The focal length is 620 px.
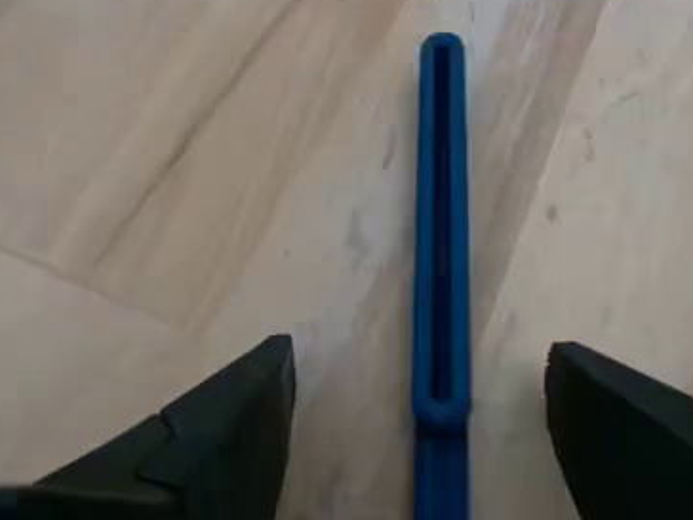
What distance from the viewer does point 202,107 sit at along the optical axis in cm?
12.7

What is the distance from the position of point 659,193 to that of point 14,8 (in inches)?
5.68

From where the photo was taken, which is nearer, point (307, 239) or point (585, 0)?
point (307, 239)

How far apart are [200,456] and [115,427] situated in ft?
0.139

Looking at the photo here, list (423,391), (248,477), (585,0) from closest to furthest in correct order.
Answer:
(248,477)
(423,391)
(585,0)

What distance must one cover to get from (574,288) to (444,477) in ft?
0.137

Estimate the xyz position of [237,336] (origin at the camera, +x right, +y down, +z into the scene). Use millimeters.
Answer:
(-19, 13, 106)

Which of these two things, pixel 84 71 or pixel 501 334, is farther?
pixel 84 71

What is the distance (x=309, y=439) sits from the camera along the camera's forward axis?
0.099 meters

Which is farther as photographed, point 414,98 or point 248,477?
point 414,98

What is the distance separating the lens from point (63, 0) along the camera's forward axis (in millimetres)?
139

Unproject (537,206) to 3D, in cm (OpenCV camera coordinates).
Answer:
(3.7, -1.0, 11.8)

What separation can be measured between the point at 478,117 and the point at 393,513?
79mm

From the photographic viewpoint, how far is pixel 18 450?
97 millimetres

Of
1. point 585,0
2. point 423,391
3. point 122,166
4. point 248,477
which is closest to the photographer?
point 248,477

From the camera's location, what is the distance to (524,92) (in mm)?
130

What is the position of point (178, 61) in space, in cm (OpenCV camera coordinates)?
(-3.6, -4.3, 13.2)

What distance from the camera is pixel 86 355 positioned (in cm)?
10.4

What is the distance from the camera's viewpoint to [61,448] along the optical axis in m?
0.098

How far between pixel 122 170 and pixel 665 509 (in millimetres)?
105

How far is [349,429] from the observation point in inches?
3.94

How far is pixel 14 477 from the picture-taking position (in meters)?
0.096

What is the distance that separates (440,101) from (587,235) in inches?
1.53
